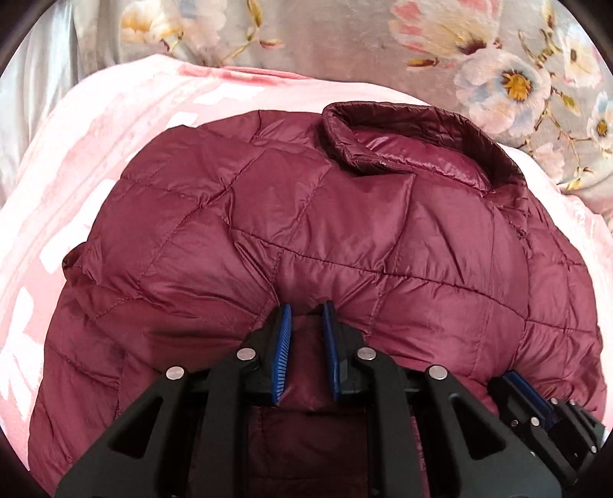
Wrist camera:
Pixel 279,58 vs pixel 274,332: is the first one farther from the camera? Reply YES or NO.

YES

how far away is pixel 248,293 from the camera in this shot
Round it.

Roughly 11 centimetres.

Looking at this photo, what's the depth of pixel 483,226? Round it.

Roughly 12 centimetres.

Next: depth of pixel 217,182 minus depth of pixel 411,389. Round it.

About 9 centimetres further away.

